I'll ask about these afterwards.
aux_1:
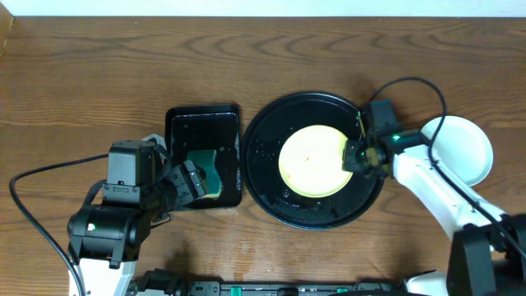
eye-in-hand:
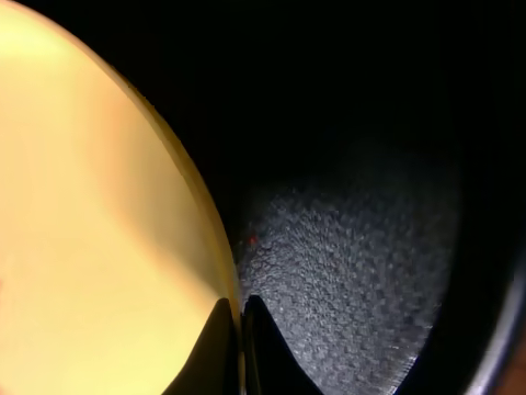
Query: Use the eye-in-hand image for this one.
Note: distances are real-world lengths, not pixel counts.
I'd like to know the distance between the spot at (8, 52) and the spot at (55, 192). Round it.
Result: Approximately 5 cm
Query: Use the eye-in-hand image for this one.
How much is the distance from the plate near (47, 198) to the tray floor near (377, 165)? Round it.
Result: Approximately 12 cm
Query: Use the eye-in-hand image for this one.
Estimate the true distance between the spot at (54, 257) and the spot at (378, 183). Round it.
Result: Approximately 12 cm
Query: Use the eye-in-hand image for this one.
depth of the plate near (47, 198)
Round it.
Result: Approximately 12 cm
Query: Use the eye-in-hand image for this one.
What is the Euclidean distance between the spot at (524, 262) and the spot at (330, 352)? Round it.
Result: Approximately 7 cm
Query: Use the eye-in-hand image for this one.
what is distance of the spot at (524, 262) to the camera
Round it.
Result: Approximately 12 cm
